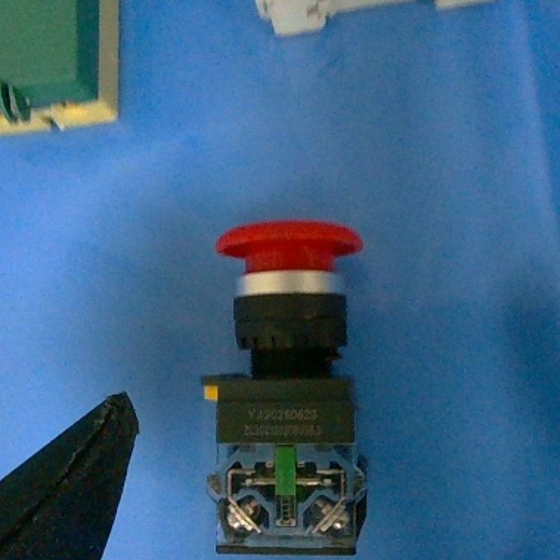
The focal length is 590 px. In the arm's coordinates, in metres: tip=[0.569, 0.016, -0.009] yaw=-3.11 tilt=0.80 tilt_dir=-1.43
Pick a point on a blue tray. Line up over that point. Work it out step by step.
Blue tray: at (503, 284)
Spot straight below the gripper: (362, 410)
Offset right in the picture ≈ 0.039 m
Offset up in the picture ≈ 0.037 m
Picture right, in the arm's axes = (cos(yaw), sin(yaw)) = (cos(-3.11), sin(-3.11)) = (-1.000, -0.032)
Picture up, in the arm's axes = (-sin(yaw), cos(yaw)) = (0.032, -1.000)
Move = offset right × picture right + offset up × picture up = 0.039 × (-1.000, -0.032) + 0.037 × (0.032, -1.000) = (-0.038, -0.038) m
Goal = tip + move = (0.569, 0.016) + (-0.038, -0.038) = (0.531, -0.022) m
Distance to move = √((-0.038)² + (-0.038)²) = 0.054 m
Lined up already (within 0.02 m)? 0.054 ≥ 0.02, so no
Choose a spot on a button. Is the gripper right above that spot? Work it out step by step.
Button: at (285, 402)
Spot straight below the gripper: (362, 410)
Offset right in the picture ≈ -0.018 m
Offset up in the picture ≈ 0.002 m
Picture right, in the arm's axes = (cos(yaw), sin(yaw)) = (cos(-3.11), sin(-3.11)) = (-1.000, -0.032)
Picture up, in the arm's axes = (-sin(yaw), cos(yaw)) = (0.032, -1.000)
Move = offset right × picture right + offset up × picture up = -0.018 × (-1.000, -0.032) + 0.002 × (0.032, -1.000) = (0.018, -0.001) m
Goal = tip + move = (0.569, 0.016) + (0.018, -0.001) = (0.587, 0.015) m
Distance to move = √(0.018² + (-0.001)²) = 0.018 m
Lined up (within 0.02 m)? 0.018 < 0.02, so yes
